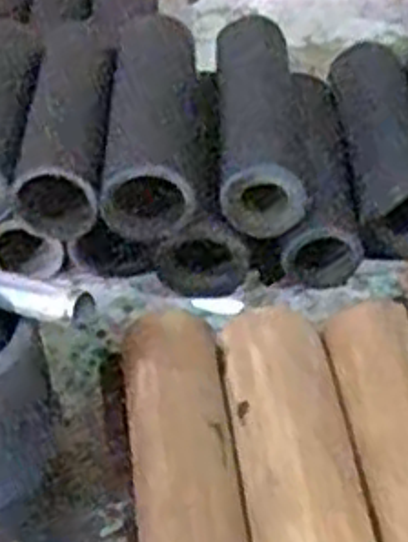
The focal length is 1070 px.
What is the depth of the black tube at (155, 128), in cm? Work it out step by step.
Edge pixels: (150, 15), (148, 243)
Actual size: about 14.7 cm
Apparent size = sqrt((150 - 148)^2 + (243 - 15)^2) = 228 px
Distance = focal length * actual size / apparent size = 1070 * 14.7 / 228 = 69.0 cm
